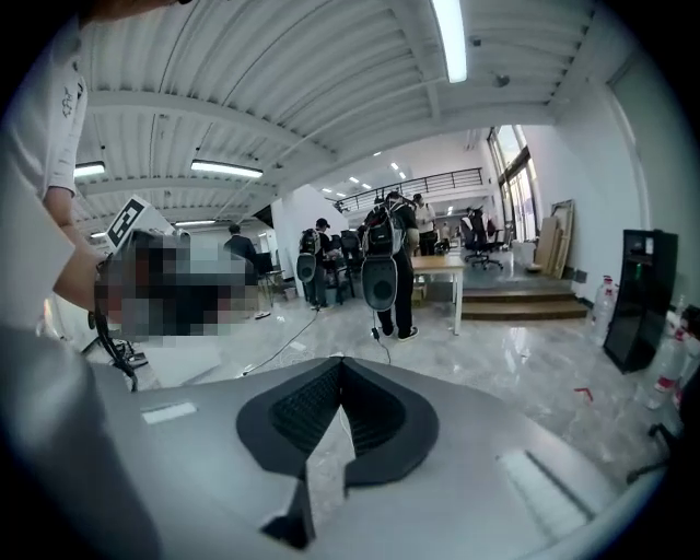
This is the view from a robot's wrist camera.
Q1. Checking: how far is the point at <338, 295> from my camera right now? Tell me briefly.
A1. The point at <338, 295> lies at roughly 3215mm from the camera.

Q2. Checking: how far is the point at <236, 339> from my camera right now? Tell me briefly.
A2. The point at <236, 339> lies at roughly 2128mm from the camera.

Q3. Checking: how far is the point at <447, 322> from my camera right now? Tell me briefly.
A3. The point at <447, 322> lies at roughly 1827mm from the camera.

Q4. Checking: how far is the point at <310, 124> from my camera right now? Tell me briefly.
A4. The point at <310, 124> lies at roughly 1818mm from the camera.

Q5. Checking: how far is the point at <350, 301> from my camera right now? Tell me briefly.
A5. The point at <350, 301> lies at roughly 3250mm from the camera.

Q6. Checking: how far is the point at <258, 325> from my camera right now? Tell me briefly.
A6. The point at <258, 325> lies at roughly 2592mm from the camera.

